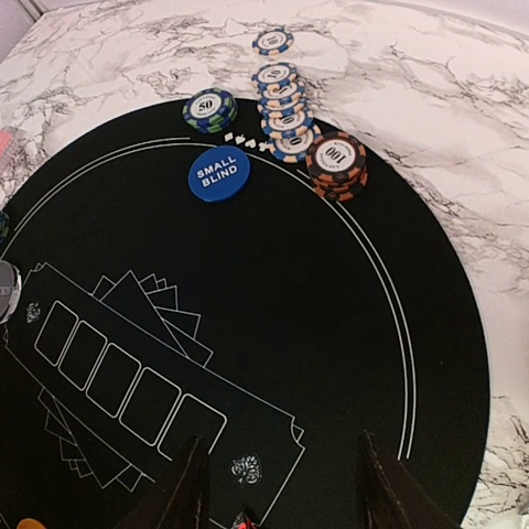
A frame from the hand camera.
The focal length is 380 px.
Which side of the gripper, from the camera's view, would an incorrect description put the marble on, left or right?
Answer:
left
If I crop the image to keep only what lies left of the gripper, will the blue disc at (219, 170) still be in the crop?
Answer:
yes
In the camera view, which side of the marble, left or right, faces toward the gripper?
Answer:
left
